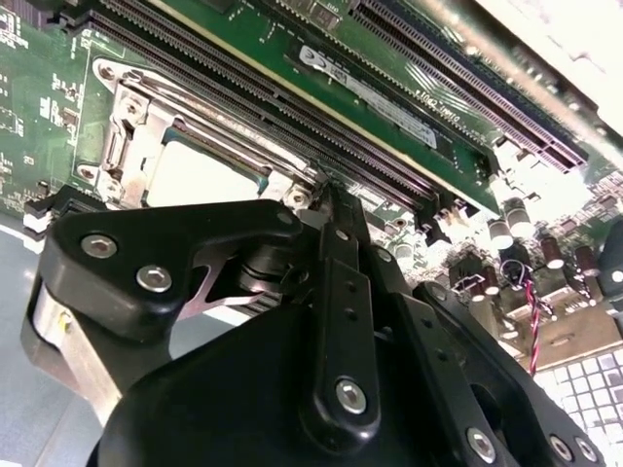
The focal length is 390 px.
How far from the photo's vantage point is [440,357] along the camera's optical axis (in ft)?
0.274

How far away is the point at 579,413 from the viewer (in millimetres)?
152

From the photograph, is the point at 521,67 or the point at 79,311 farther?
the point at 79,311

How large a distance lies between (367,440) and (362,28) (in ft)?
0.351

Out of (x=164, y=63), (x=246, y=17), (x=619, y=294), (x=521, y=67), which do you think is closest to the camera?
(x=521, y=67)

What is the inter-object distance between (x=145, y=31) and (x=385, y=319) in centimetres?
11.4

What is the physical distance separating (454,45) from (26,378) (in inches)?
8.67

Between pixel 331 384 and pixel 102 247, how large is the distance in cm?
5.2

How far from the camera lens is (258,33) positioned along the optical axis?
3.87 inches

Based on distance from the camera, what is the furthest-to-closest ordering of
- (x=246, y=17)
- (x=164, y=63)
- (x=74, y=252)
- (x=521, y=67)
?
(x=164, y=63)
(x=246, y=17)
(x=74, y=252)
(x=521, y=67)

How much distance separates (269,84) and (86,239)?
77mm

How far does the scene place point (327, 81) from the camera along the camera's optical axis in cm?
10.4

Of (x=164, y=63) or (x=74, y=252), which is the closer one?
(x=74, y=252)

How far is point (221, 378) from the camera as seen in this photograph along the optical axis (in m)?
0.065

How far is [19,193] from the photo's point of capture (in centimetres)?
19.2

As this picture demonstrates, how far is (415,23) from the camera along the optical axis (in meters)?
0.102

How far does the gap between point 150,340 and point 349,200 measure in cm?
9.3

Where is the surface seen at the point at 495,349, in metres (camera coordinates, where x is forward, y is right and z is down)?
(0.102, 0.050, 0.032)

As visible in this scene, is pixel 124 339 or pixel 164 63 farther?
pixel 164 63

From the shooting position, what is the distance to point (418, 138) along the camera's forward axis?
11.2 centimetres

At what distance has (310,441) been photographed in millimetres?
61

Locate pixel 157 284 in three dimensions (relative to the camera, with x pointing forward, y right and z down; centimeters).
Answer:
(7.5, -3.0, 1.1)

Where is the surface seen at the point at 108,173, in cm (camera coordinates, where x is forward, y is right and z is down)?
(16.5, -8.7, -2.4)
